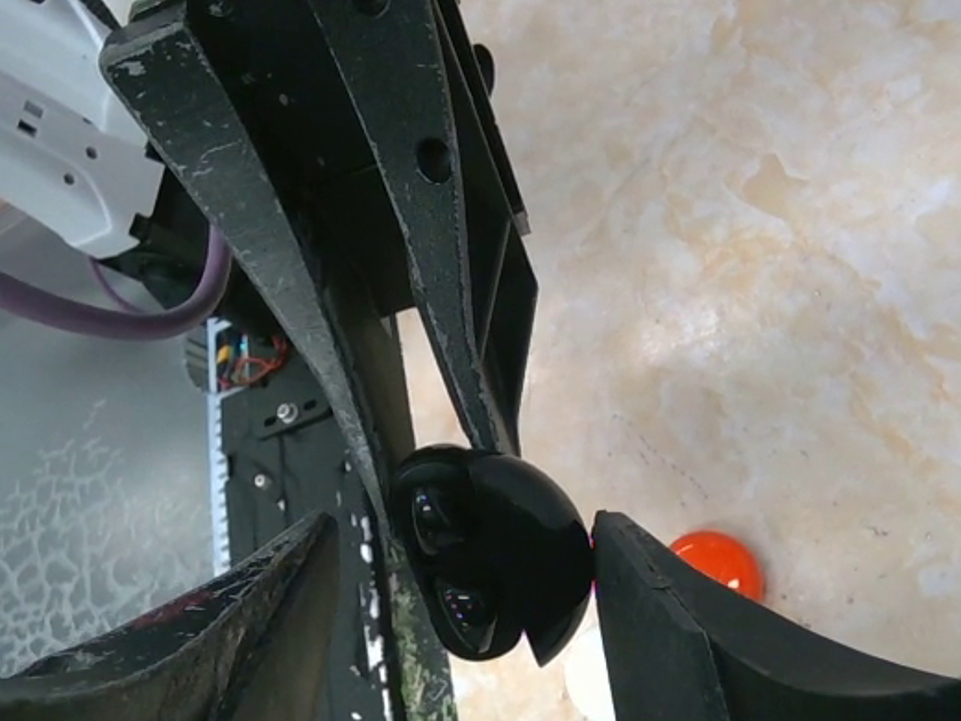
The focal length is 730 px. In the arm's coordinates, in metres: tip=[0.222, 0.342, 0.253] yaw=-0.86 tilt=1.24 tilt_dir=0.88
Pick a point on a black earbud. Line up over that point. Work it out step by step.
Black earbud: at (498, 542)
Where the gripper would land: (469, 525)
Gap right in the picture ≈ 0.006 m
Gap up in the picture ≈ -0.004 m
Picture right, in the arm's axes = (cos(yaw), sin(yaw)) = (cos(-0.86), sin(-0.86)) = (0.652, -0.758)
Picture up, in the arm's axes = (-sin(yaw), cos(yaw)) = (0.758, 0.652)
Move = gap right × picture right + gap up × picture up = 0.006 × (0.652, -0.758) + (-0.004) × (0.758, 0.652) = (0.001, -0.007) m
Goal = tip + move = (0.222, 0.342) + (0.001, -0.007) = (0.223, 0.335) m
Length of the move = √(0.001² + (-0.007)²) = 0.007 m
Lined up already (within 0.02 m)? 0.007 < 0.02, so yes
